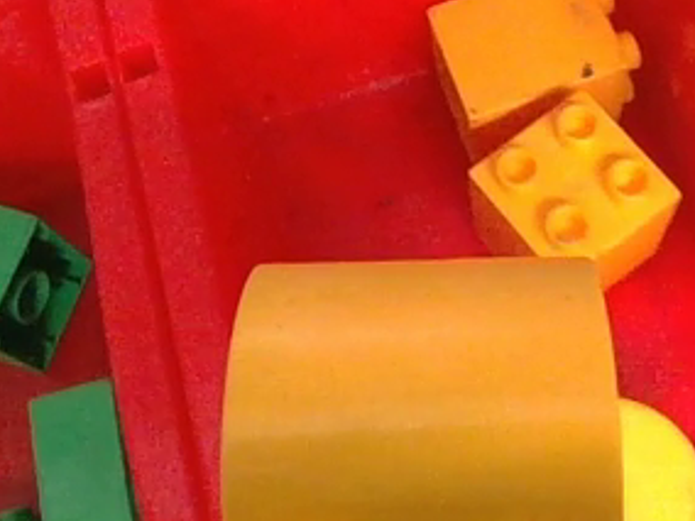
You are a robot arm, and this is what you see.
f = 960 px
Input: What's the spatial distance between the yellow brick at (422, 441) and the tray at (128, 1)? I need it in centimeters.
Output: Roughly 13.5cm.
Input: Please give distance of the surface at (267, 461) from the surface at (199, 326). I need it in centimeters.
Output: About 8.8cm, straight-line.
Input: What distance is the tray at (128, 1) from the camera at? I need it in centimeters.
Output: Looks like 18.2cm.
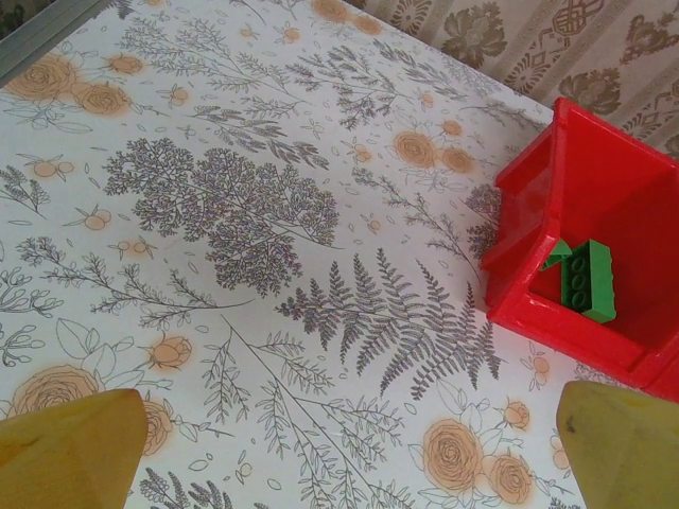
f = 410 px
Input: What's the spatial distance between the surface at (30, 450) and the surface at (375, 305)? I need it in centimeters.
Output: Roughly 22.3cm.
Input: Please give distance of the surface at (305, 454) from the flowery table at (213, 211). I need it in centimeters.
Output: About 16.0cm, straight-line.
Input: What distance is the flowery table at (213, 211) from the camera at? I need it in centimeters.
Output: Looks like 27.4cm.
